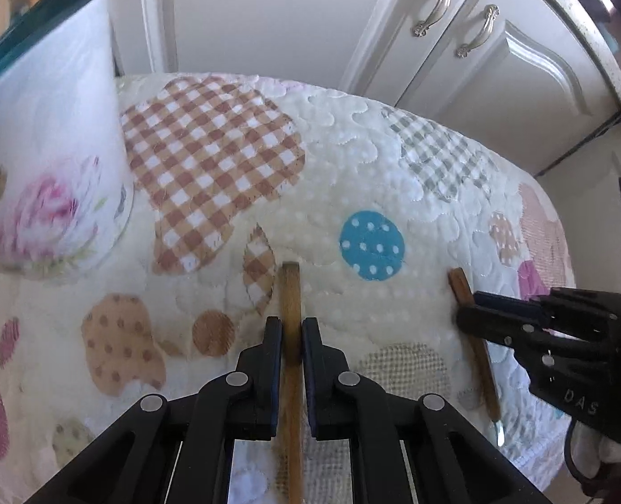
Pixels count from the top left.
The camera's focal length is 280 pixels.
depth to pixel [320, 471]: 106 millimeters.
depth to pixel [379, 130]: 189 millimeters.
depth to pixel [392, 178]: 177 millimeters.
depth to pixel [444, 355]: 145 millimeters.
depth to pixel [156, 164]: 137 millimeters.
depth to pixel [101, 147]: 74 millimeters.
